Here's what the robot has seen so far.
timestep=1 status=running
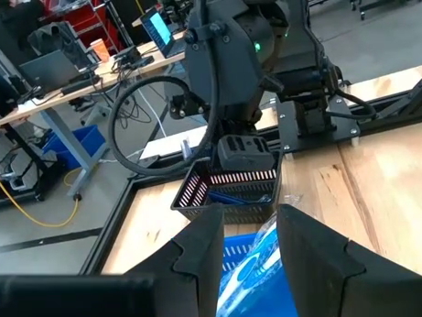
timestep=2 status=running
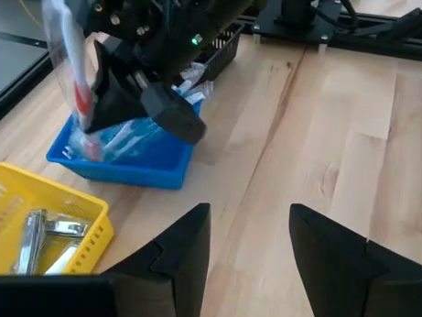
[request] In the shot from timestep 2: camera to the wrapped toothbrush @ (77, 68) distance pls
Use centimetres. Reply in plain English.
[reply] The wrapped toothbrush @ (77, 68) sits about 23.6 centimetres away.
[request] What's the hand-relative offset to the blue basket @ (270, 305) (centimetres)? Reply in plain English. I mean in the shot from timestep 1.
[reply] 3.9 centimetres right, 19.5 centimetres down and 15.4 centimetres forward to reach the blue basket @ (270, 305).
